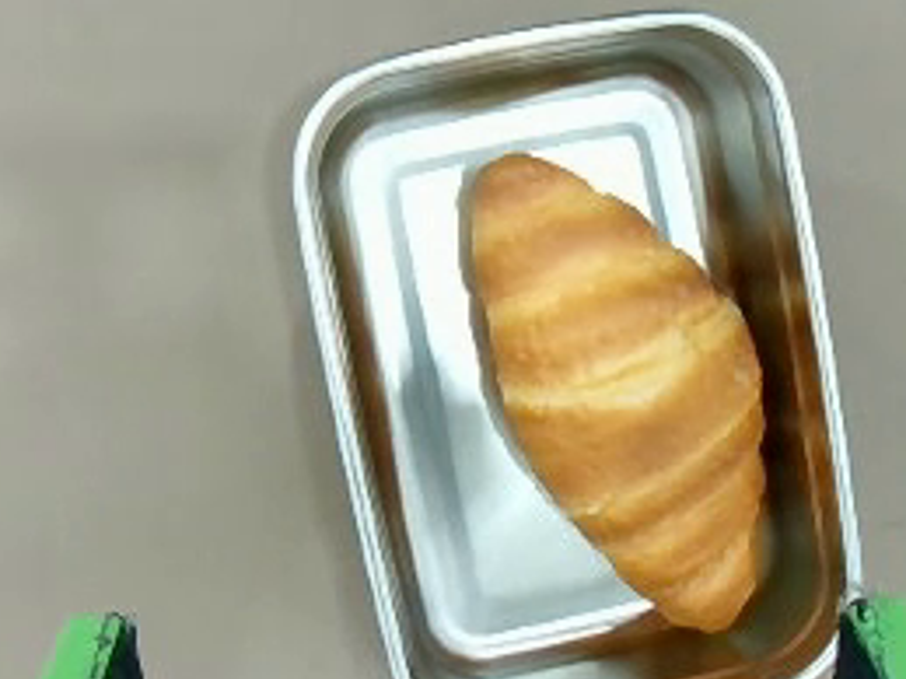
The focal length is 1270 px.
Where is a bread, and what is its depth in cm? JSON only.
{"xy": [624, 358], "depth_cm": 32.0}
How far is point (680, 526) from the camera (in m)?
0.34
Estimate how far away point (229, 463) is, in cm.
36.4
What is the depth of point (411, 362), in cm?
36.4
